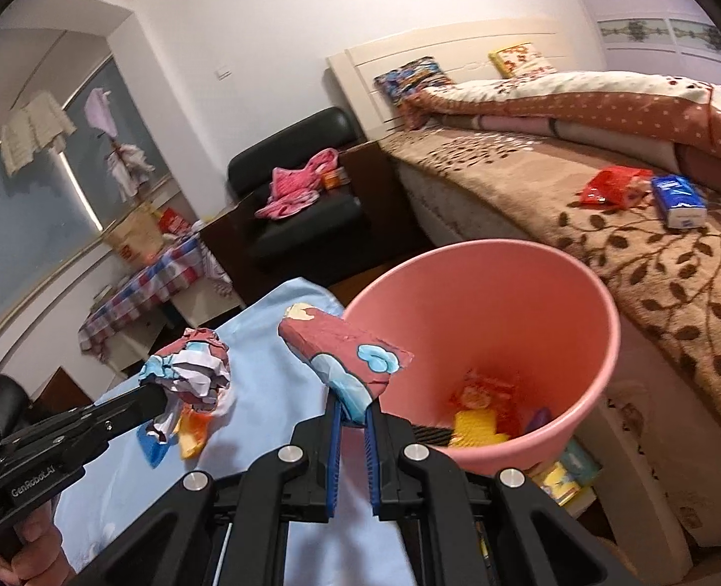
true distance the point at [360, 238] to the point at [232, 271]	61.9 cm
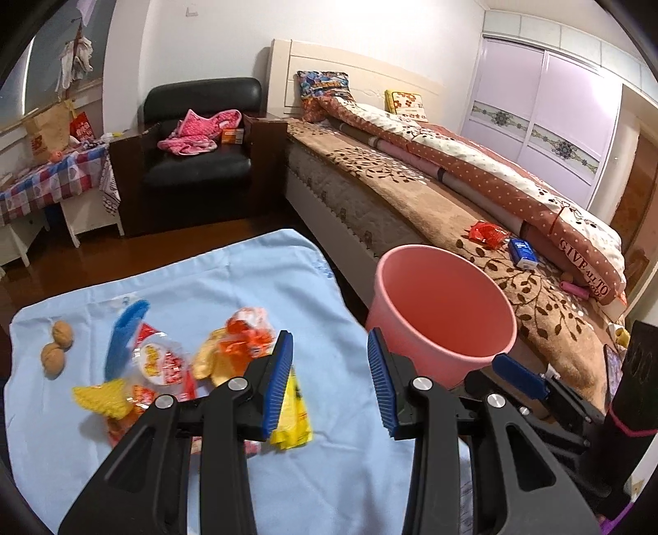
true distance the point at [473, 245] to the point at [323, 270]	33.4 cm
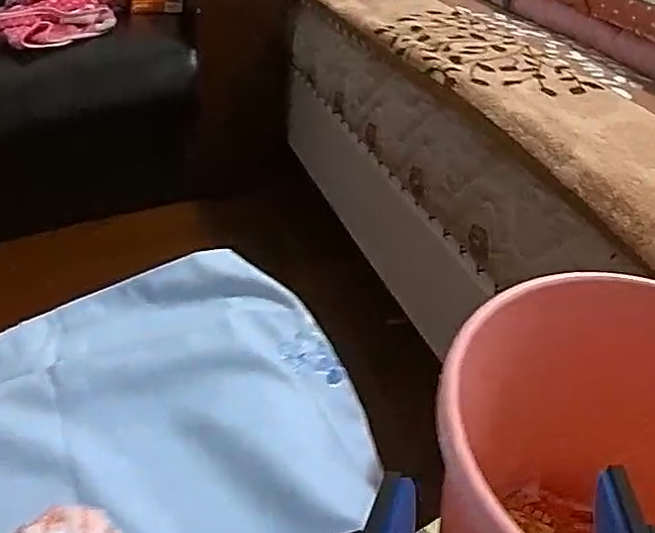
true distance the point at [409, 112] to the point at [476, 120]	17.2 cm
